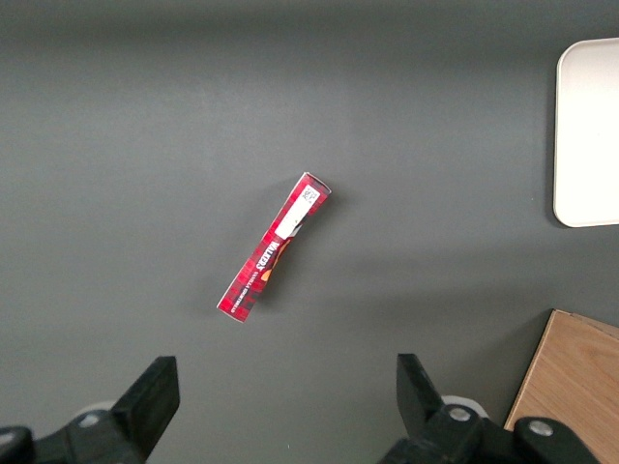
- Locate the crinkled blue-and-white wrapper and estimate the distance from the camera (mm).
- This photo doesn't show any crinkled blue-and-white wrapper.
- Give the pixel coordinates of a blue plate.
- This photo doesn't show any blue plate.
- How far are the spot at pixel (273, 275) and the spot at pixel (351, 235) from each other?
- 136 millimetres.
- Tell me the distance from the camera to the red snack box.
- 492 millimetres.
